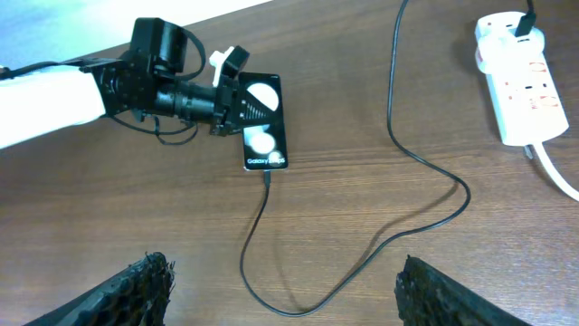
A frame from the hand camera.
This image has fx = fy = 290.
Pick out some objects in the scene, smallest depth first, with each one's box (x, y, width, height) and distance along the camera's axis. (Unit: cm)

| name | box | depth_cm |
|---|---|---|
| black charging cable | [515, 0, 21, 37] | 36.5 |
| white power strip | [475, 12, 104, 189] | 37.6 |

